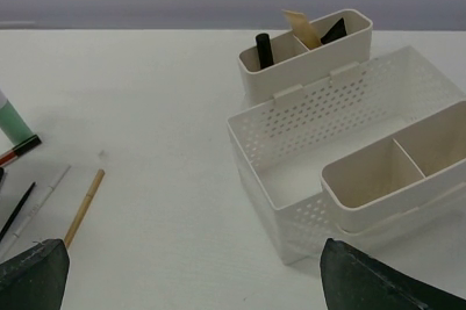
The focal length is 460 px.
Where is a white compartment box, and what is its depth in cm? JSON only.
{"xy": [400, 149], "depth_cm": 33.6}
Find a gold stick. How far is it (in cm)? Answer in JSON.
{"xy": [100, 172], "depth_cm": 57.2}
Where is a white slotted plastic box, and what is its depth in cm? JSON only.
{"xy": [286, 137], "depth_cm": 48.6}
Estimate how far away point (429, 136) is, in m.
0.349
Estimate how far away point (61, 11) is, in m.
0.807
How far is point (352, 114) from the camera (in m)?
0.489
